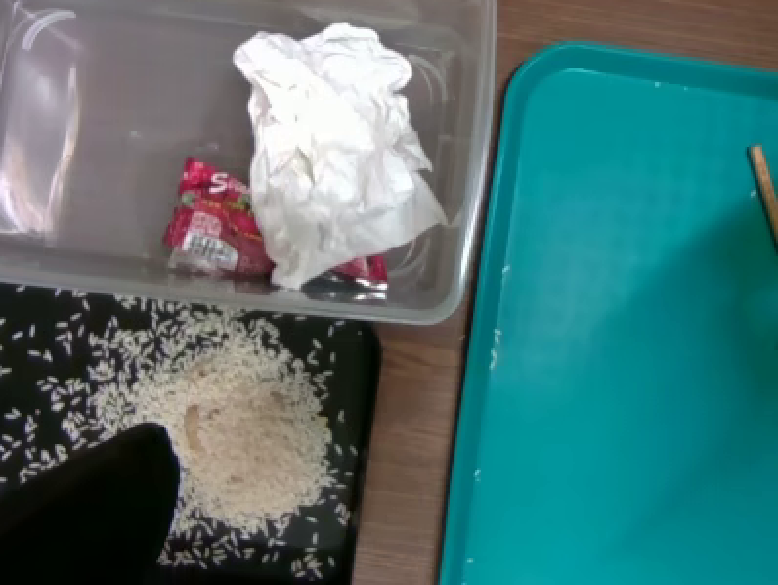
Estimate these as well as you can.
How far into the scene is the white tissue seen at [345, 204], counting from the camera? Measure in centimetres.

37.5 centimetres

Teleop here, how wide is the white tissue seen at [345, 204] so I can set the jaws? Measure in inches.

3.9 inches

